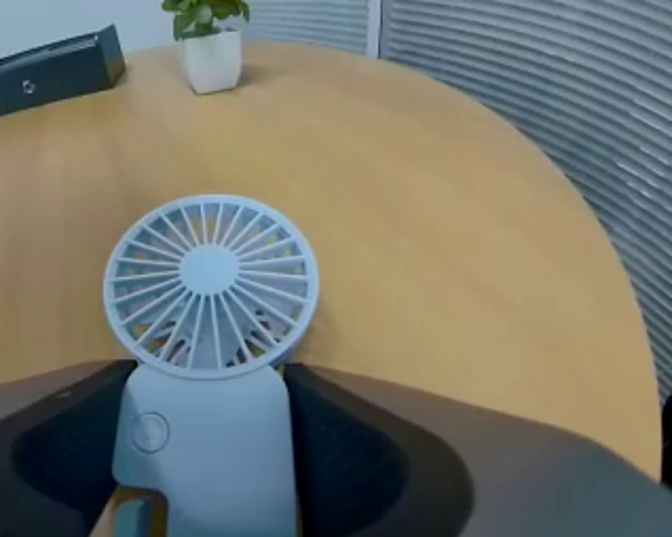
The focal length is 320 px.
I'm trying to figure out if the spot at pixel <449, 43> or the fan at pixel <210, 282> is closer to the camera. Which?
the fan at pixel <210, 282>
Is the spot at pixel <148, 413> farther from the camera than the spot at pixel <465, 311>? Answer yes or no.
no
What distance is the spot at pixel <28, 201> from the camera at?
6.3 inches
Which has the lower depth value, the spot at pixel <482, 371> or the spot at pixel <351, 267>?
the spot at pixel <482, 371>
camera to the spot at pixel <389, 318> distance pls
5.9 inches
